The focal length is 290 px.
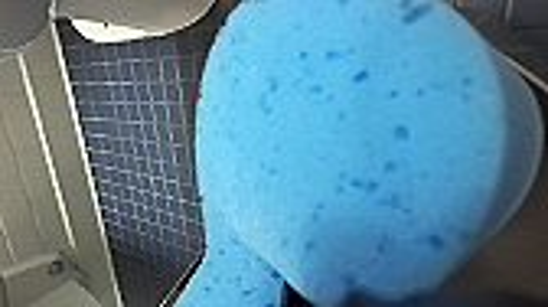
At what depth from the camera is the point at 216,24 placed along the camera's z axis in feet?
1.83

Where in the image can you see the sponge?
[350, 155]

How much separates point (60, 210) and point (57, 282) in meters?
0.23

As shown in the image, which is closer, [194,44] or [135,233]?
[194,44]

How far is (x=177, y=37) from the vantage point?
2.010 ft

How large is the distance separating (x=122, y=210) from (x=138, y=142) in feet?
0.94

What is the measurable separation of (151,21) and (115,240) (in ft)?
2.61

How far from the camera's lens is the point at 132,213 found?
906 mm

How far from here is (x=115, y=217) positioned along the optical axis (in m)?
0.96

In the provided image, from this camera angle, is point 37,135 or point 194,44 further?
point 37,135

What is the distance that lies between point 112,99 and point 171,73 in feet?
0.82

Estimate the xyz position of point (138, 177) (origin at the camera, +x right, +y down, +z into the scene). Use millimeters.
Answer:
(-372, 64, 830)

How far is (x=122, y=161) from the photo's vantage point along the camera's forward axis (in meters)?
0.85

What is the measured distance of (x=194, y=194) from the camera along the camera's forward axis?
73.4 centimetres

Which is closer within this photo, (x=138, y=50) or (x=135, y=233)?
(x=138, y=50)

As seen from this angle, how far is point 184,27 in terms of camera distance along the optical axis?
1.957ft

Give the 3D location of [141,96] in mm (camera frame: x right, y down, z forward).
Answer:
(-316, -152, 723)

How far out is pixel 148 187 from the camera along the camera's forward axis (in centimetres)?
81.9
